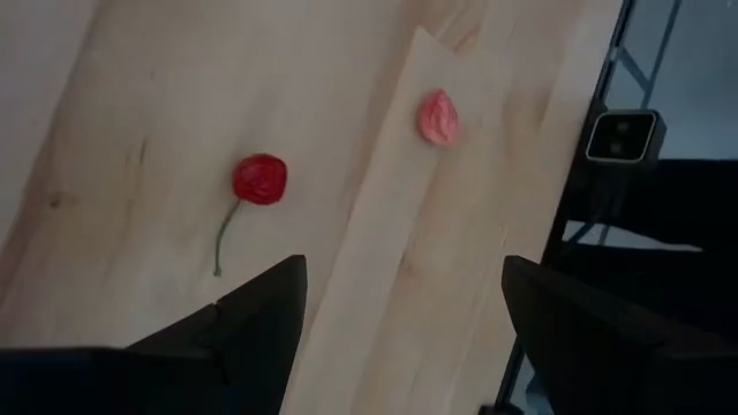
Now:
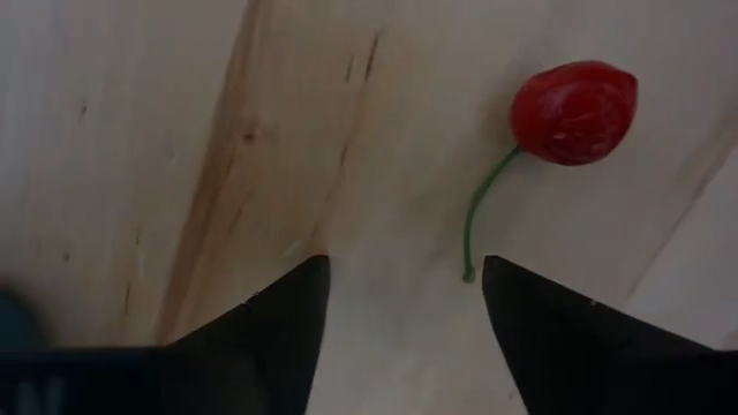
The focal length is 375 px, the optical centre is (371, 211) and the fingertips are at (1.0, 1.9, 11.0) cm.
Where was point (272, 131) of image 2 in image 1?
[74, 197]
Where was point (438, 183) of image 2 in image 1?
[195, 221]
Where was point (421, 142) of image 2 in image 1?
[182, 198]
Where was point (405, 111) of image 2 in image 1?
[169, 180]
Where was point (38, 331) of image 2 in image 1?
out of view
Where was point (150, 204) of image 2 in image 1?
out of view
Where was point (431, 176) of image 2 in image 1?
[190, 217]
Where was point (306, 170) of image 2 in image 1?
[100, 220]
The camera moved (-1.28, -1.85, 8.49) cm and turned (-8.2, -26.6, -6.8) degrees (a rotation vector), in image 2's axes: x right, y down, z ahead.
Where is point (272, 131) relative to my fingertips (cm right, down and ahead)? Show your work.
Match in image 1: (74, 197)
Lens distortion: small, but the point shifts too little to triangulate reliably
Depth by eye ≈ 9.3 cm
Right of the camera = (x - centre x) * depth / focal length = (272 - 371) * 9.3 / 375 = -2.5 cm
Down from the camera = (y - centre y) * depth / focal length = (131 - 211) * 9.3 / 375 = -2.0 cm
Offset = (right, down, depth) - fingertips = (-2.5, -2.0, 9.3) - (1.0, 1.9, 11.0) = (-3.5, -3.9, -1.7) cm
Between the fingers? no
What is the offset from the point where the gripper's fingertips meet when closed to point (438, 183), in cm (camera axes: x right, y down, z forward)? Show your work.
Match in image 1: (195, 221)
Lens distortion: small
With the camera's turn undone = (195, 221) rotated by (8.2, 26.6, 6.8) degrees = (383, 159)
Shift in x = 383 - 438 = -55 px
Pixels from centre = 383 - 371 = 12 px
Depth = (focal length * move right - pixels from centre * move ahead) / shift = (375 * (-1.28) - 12 * 8.49) / (-55) = (-480 - 101.88) / (-55) = -581.88 / (-55) = 10.6 cm
Right of the camera = (x - centre x) * depth / focal length = (438 - 371) * 10.6 / 375 = 1.9 cm
Down from the camera = (y - centre y) * depth / focal length = (183 - 211) * 10.6 / 375 = -0.8 cm
Offset = (right, down, depth) - fingertips = (1.9, -0.8, 10.6) - (1.0, 1.9, 11.0) = (0.9, -2.7, -0.4) cm
Between the fingers? no
